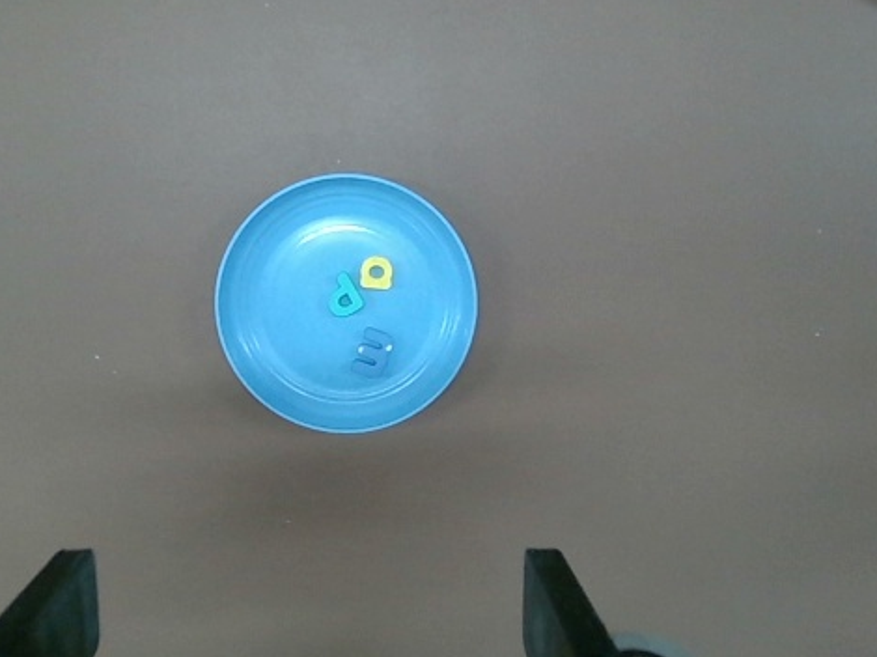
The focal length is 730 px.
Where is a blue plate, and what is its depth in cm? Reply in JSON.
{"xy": [346, 288], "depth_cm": 56.1}
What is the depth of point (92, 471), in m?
0.58
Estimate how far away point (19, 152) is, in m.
0.56
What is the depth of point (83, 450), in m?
0.58
